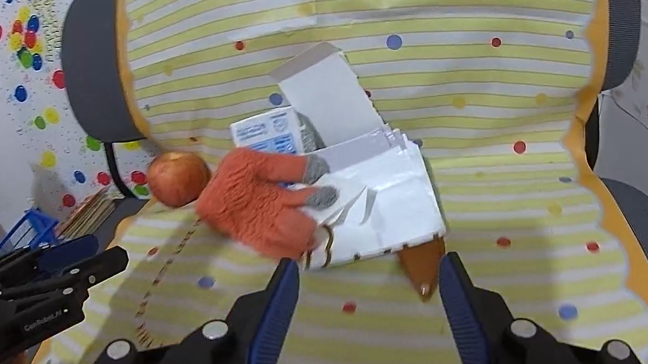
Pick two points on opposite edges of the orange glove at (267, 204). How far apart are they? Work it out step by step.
Actual size ≈ 9.8 cm
Opposite edges: (246, 245), (294, 155)
Apparent size = √((294 − 246)² + (245 − 155)²) = 102 px
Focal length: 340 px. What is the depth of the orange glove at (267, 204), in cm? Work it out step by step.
Distance = focal length × actual size / apparent size = 340 × 9.8 / 102 = 32.7 cm
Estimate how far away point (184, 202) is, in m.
0.390
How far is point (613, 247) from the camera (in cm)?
23.4
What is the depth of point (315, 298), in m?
0.245
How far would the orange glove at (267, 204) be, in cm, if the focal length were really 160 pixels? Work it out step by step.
Distance = focal length × actual size / apparent size = 160 × 9.8 / 102 = 15.4 cm
